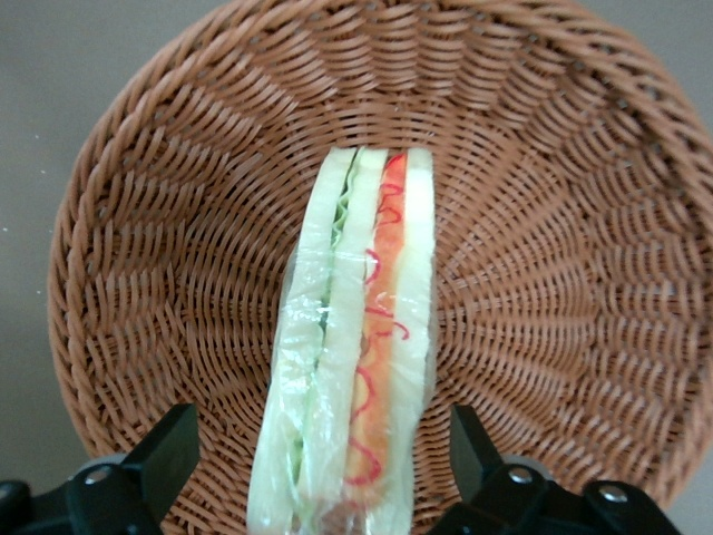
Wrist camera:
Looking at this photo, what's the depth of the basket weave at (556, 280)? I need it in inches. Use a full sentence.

The z-distance from the camera to the basket weave at (556, 280) is 8.5 in.

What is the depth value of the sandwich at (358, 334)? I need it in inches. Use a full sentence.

The sandwich at (358, 334) appears at a camera distance of 5.6 in.

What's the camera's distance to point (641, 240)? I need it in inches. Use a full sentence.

The camera is separated from point (641, 240) by 7.8 in.

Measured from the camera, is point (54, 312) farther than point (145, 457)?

yes

